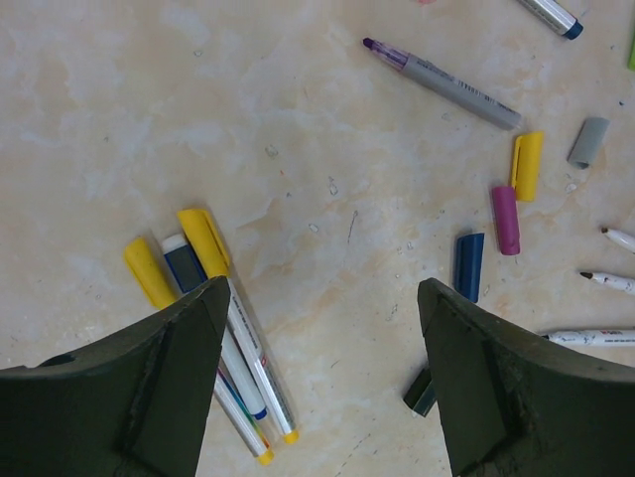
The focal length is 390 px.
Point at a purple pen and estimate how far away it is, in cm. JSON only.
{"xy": [420, 70], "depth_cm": 21.1}
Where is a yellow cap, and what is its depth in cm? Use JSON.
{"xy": [526, 166], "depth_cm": 22.8}
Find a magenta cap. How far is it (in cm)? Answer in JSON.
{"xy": [503, 196], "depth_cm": 22.6}
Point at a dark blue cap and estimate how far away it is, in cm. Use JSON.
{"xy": [468, 258], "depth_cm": 22.6}
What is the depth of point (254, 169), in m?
0.209
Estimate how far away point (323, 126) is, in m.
0.214
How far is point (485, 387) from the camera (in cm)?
8.7
